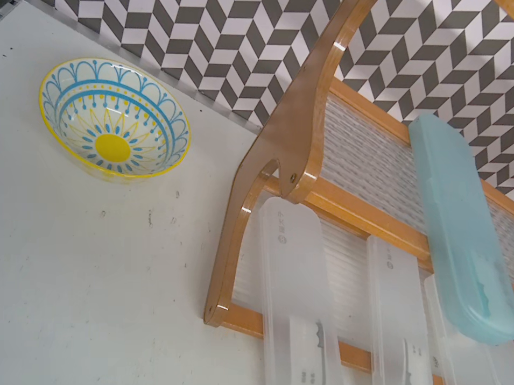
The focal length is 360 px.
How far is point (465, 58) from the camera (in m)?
0.43
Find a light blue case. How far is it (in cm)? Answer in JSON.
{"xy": [477, 292], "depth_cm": 26.6}
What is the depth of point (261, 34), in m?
0.43
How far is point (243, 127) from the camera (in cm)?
51.1
